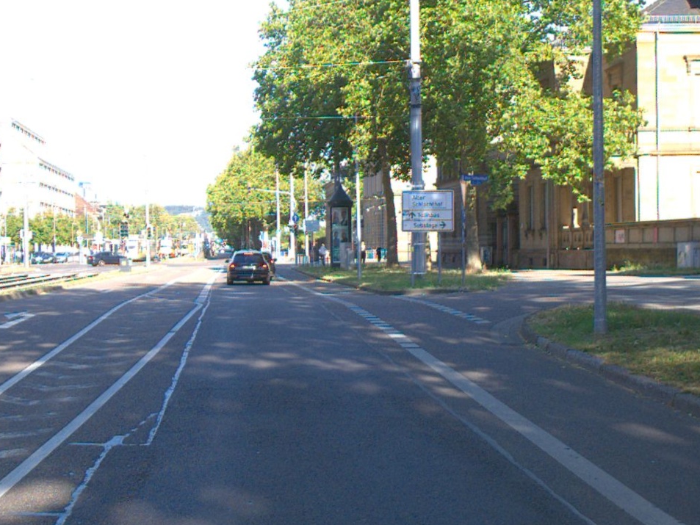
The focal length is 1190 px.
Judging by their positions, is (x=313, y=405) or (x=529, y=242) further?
(x=529, y=242)

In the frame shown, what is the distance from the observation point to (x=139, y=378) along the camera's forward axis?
13.7m

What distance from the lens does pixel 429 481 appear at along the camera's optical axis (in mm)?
8095

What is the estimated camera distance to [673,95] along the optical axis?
49.2m

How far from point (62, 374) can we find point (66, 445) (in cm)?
510

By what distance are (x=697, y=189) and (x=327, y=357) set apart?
36636 mm

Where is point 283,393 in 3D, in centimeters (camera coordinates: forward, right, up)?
(1244, -70, -131)

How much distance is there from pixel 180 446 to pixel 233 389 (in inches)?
137

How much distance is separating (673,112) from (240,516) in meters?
45.2

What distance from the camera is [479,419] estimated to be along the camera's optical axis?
11.0 metres

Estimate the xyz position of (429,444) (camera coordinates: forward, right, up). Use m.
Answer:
(9.51, 0.63, -1.39)

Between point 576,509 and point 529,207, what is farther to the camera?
point 529,207

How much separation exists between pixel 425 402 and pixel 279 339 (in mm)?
6997

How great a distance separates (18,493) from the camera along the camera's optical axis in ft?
24.1

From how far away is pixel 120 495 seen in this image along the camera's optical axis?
7364 mm

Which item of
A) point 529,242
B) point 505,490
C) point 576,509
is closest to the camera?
point 576,509

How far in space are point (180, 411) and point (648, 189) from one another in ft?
133

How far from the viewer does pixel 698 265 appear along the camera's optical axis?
3830 centimetres

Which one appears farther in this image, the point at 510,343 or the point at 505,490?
the point at 510,343

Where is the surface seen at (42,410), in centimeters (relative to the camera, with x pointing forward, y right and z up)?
(1104, -288, -132)

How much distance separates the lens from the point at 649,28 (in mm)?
48997

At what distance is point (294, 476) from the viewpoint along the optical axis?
26.6 feet

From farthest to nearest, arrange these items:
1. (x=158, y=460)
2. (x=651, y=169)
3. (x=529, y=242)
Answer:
(x=529, y=242) → (x=651, y=169) → (x=158, y=460)
